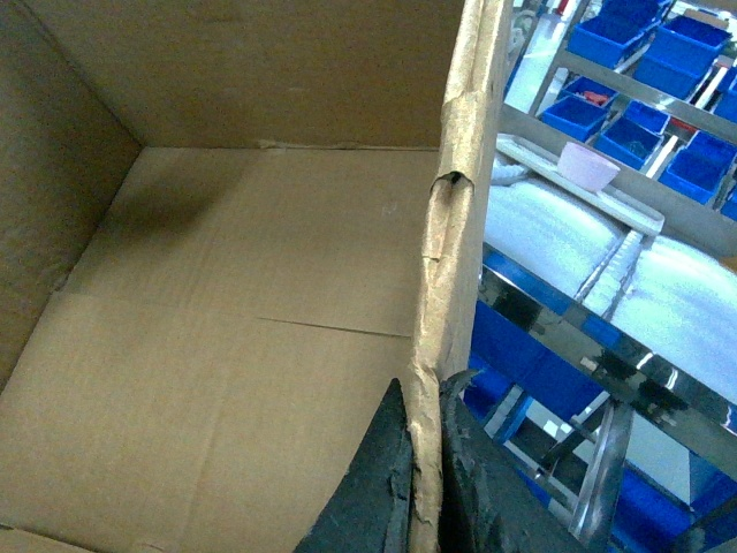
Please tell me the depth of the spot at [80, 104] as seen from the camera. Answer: It's 33.6 centimeters away.
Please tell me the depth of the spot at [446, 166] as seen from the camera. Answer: It's 9.6 centimeters away.
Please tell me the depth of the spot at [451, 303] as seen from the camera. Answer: It's 8.8 centimeters away.
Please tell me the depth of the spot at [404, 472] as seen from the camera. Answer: It's 7.4 centimeters away.
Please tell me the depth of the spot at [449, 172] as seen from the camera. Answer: It's 9.5 centimeters away.
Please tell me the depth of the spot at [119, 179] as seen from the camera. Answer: It's 38.1 centimeters away.
